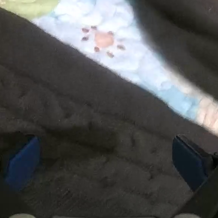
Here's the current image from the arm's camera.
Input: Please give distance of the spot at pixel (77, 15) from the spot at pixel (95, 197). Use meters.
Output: 0.169
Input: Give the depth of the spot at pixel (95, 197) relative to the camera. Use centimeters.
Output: 15.8
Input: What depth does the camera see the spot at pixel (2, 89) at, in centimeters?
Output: 17.0
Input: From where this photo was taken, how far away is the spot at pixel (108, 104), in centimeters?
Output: 20.0
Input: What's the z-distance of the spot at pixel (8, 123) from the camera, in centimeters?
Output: 16.0
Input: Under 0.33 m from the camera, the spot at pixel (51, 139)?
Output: Yep.
